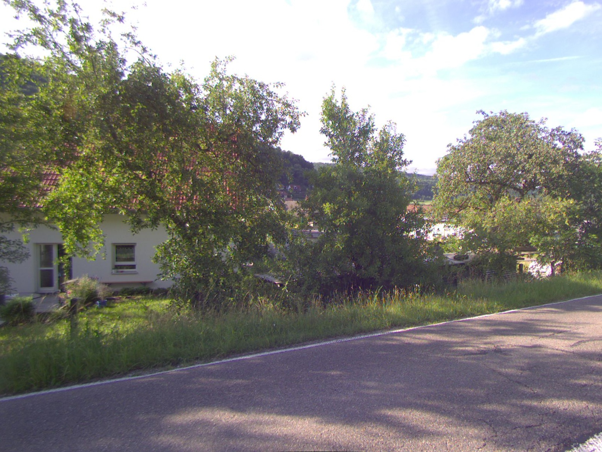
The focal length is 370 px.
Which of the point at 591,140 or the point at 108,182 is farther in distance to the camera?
the point at 591,140

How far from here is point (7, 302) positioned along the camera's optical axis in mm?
12074

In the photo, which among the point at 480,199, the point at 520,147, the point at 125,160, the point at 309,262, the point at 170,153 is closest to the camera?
the point at 309,262

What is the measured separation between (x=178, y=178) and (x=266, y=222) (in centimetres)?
278

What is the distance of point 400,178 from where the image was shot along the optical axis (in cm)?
817

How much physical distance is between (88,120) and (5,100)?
4.16 metres

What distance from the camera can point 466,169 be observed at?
52.2ft

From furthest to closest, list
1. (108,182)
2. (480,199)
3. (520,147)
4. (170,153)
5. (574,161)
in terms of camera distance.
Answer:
(480,199) → (574,161) → (520,147) → (108,182) → (170,153)

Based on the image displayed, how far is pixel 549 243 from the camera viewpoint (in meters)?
14.1

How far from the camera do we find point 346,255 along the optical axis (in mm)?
8176

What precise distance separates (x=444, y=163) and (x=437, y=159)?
13.2ft

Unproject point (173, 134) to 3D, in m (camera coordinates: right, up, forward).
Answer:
(-3.64, 2.52, 10.87)

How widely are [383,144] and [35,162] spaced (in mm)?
7555

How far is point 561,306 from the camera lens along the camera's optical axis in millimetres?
7024

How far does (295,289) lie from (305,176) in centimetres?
315

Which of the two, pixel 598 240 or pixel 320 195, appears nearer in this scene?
pixel 320 195

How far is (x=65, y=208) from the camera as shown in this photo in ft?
34.5

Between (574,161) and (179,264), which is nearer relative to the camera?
(179,264)

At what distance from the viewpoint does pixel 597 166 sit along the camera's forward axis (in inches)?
545

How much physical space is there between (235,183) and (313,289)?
456cm

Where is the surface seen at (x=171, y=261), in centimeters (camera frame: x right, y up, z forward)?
(-292, -78, 857)

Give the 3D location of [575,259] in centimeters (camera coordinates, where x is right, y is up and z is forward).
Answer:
(1027, -122, 1331)

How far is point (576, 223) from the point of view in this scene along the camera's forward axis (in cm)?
1463
